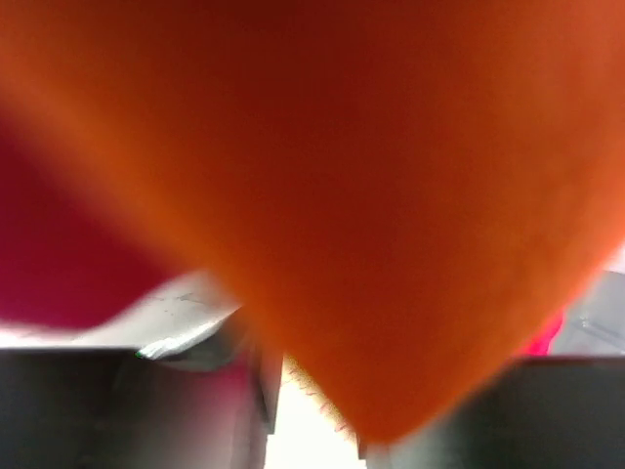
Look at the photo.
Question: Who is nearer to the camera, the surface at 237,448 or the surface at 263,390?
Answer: the surface at 237,448

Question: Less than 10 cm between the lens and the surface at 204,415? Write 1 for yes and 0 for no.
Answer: 1

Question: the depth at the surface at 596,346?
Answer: 81.8 cm

